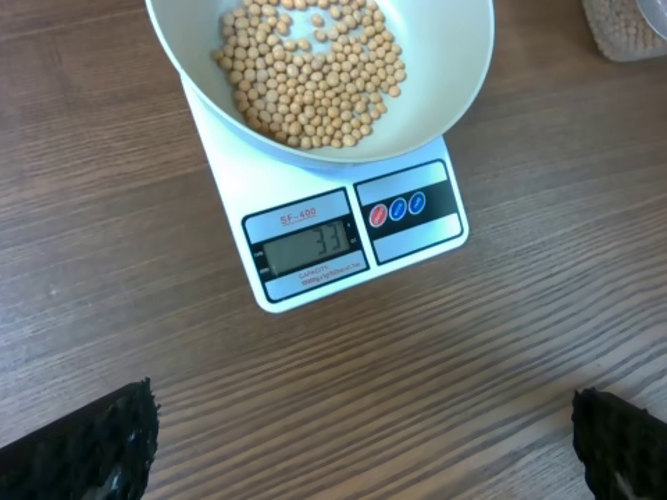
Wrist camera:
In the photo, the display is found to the left of the gripper.
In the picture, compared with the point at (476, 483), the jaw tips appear higher.
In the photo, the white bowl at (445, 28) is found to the right of the gripper.
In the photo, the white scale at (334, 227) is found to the left of the gripper.
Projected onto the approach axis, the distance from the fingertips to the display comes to 18.4cm.
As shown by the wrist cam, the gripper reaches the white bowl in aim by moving up.
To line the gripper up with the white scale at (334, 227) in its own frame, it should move 2.7cm left and 4.0cm down.
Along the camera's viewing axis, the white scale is 28.6cm out.
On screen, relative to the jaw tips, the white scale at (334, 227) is higher.
